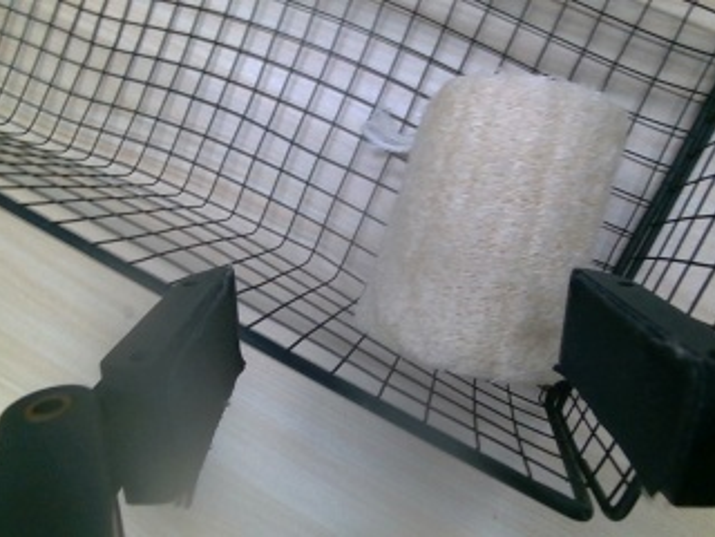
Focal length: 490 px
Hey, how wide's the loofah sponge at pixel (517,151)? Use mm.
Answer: roughly 51 mm
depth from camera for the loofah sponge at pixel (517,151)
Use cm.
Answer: roughly 12.2 cm
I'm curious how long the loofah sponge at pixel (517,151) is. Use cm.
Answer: roughly 7.8 cm
